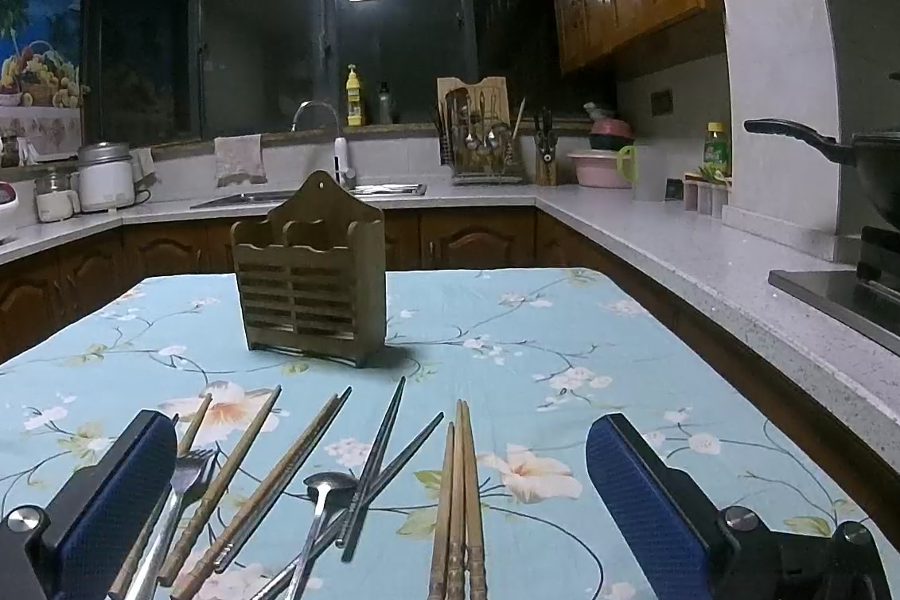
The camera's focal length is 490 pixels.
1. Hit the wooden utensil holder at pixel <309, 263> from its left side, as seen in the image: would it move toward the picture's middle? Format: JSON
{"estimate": "yes"}
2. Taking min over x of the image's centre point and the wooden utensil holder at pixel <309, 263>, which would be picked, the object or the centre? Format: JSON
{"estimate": "the object"}
